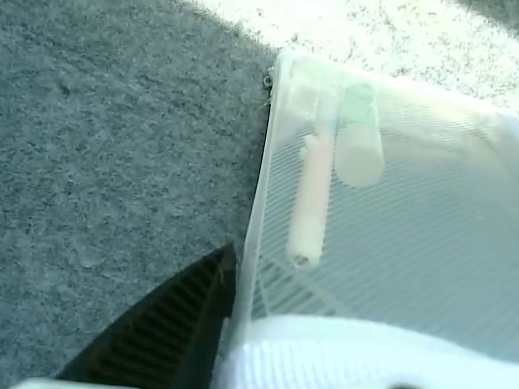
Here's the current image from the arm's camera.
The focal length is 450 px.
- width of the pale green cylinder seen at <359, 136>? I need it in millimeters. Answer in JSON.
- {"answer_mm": 18}
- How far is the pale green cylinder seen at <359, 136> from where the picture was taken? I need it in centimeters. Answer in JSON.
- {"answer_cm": 18.6}
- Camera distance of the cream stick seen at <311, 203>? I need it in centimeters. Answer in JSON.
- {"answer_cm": 16.8}
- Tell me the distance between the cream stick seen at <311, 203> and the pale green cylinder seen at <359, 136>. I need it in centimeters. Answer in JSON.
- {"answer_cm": 3.9}
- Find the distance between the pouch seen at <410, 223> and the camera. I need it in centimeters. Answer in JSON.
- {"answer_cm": 18.0}
